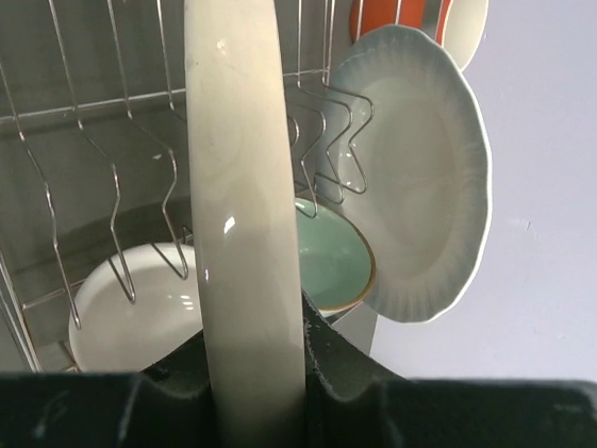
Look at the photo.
At what distance from the camera does the plate at [243, 170] appear?
Answer:
68 millimetres.
At what distance from the camera does pixel [43, 11] appear?
Answer:
219 millimetres.
At what distance from the camera does pixel [319, 350] appear?
Answer:
88 millimetres.
At what distance from the camera does pixel [57, 382] appear?
Answer:
33 millimetres.
At what distance from the camera does pixel [116, 129] appear?
Answer:
271 millimetres.
At what distance from the camera does pixel [12, 274] appear?
Answer:
252 millimetres.
Tell me the distance from the viewpoint to pixel [281, 217].
Answer:
69 millimetres.
Give the depth of pixel [417, 256] relative to the camera.
Answer:
304 millimetres.
